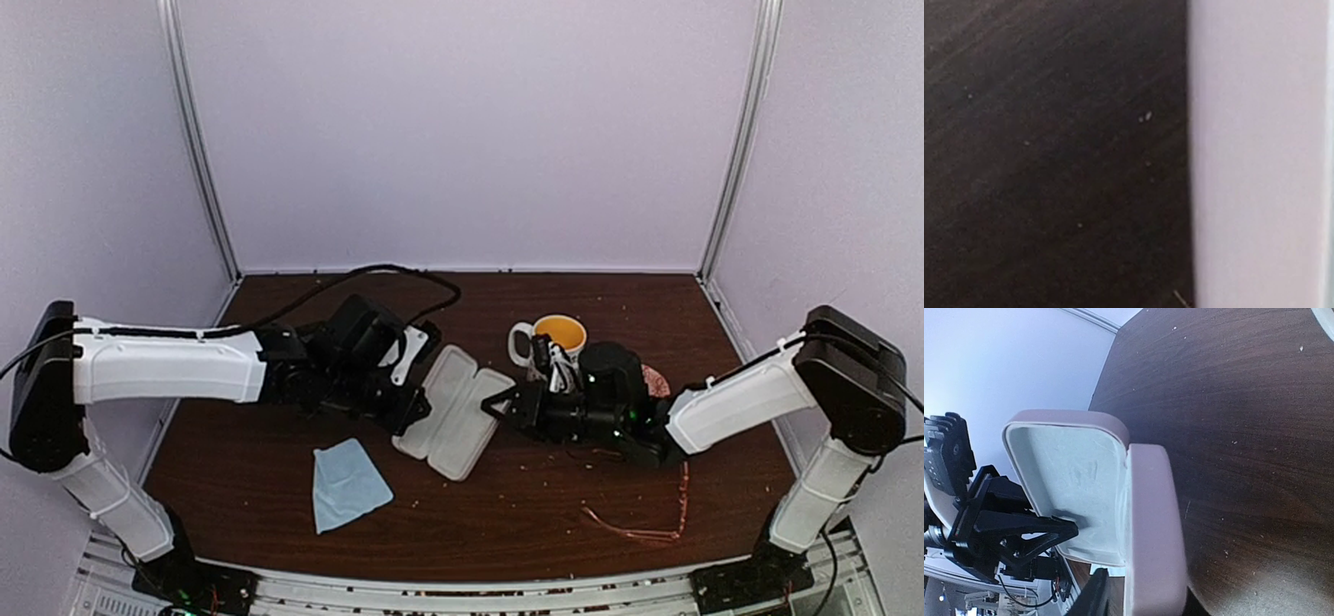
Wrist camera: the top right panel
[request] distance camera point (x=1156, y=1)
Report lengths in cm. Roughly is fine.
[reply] 24 centimeters
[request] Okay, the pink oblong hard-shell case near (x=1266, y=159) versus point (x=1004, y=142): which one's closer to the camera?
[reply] the pink oblong hard-shell case near (x=1266, y=159)
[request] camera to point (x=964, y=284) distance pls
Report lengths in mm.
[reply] 213 millimeters
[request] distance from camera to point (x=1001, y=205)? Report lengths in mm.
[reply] 221 millimeters
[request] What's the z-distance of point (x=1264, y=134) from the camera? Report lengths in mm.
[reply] 47 millimeters
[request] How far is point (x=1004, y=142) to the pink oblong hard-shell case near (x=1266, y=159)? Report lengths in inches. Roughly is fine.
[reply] 8 inches
